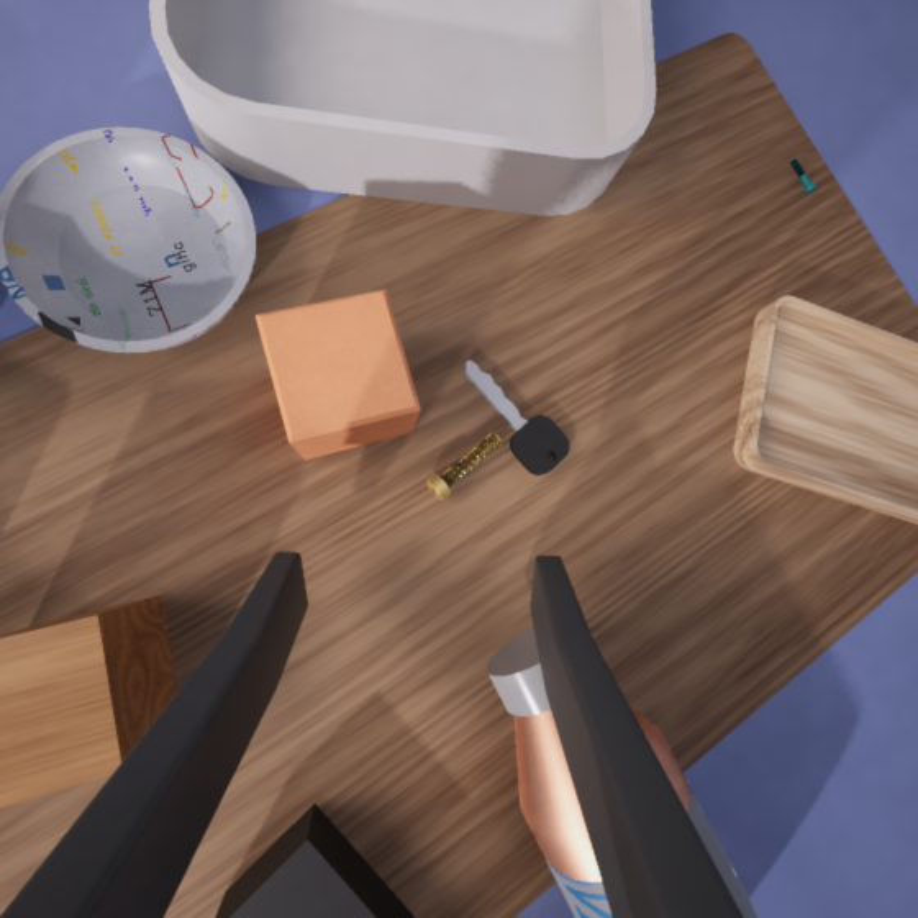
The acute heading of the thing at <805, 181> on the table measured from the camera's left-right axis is 60°.
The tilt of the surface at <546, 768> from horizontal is 52°.
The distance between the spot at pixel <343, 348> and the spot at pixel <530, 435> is 0.079 meters.
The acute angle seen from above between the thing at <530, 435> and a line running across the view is 48°.
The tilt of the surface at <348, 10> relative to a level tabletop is 0°.
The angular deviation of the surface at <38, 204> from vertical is 36°.
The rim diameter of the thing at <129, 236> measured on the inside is 0.071 meters.
